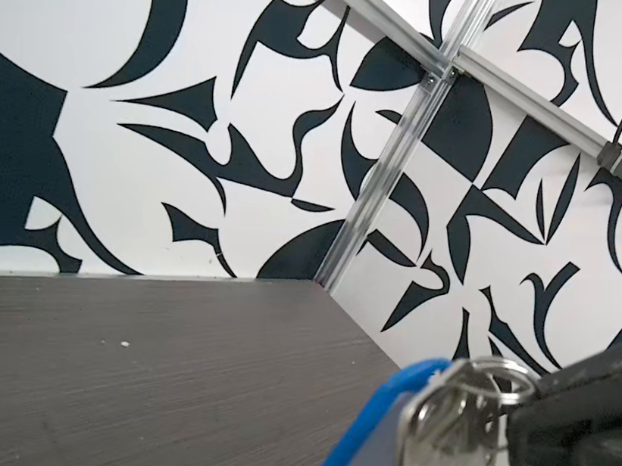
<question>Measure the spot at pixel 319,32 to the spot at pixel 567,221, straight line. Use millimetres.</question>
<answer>430 mm</answer>
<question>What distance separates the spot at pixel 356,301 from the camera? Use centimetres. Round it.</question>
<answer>96 cm</answer>
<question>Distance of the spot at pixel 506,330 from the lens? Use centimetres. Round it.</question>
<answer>76 cm</answer>
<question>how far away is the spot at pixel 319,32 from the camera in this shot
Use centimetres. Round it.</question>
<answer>72 cm</answer>
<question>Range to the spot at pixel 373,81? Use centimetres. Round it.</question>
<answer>82 cm</answer>
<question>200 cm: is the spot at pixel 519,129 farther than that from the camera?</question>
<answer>No</answer>
